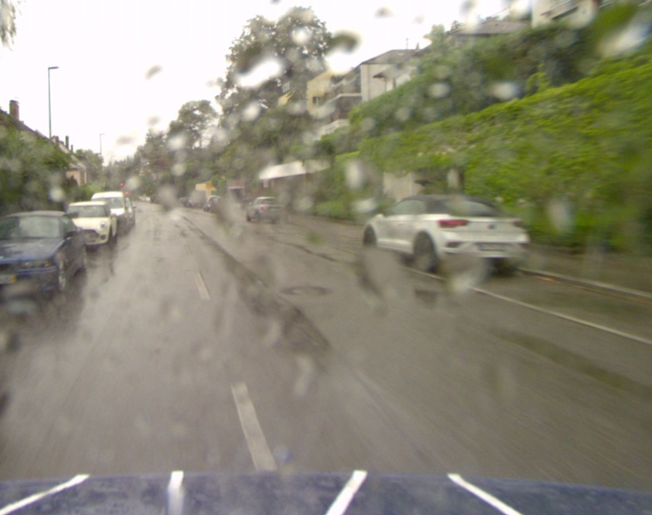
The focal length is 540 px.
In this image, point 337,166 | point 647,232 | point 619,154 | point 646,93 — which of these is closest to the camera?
point 647,232

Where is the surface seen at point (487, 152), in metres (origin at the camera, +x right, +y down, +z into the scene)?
(5.01, -3.61, 19.99)

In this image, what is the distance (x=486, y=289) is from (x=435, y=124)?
46.0 ft

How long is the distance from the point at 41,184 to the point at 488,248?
2150 cm

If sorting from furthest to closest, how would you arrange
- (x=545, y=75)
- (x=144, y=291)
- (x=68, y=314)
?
(x=545, y=75) > (x=144, y=291) > (x=68, y=314)

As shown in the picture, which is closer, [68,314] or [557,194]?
[68,314]

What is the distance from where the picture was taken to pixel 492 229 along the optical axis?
1083cm

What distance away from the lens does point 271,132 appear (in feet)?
217

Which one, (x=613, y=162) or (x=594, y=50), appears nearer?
(x=613, y=162)

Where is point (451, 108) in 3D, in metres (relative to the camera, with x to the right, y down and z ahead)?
(4.44, -5.78, 22.33)

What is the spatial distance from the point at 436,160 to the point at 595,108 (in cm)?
815

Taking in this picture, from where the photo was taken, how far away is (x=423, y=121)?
79.3 ft

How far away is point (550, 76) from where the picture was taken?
56.2 feet

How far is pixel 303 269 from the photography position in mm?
11892

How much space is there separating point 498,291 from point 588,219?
16.0ft

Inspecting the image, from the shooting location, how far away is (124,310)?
24.5ft

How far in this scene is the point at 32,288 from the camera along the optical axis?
727 centimetres

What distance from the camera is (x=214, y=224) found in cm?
2697

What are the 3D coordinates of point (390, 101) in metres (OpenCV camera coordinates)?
(2.67, -7.43, 26.71)

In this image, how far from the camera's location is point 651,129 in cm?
1398

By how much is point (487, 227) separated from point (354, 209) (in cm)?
1589

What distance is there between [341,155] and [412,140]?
9.70 m

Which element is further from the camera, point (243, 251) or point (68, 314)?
point (243, 251)
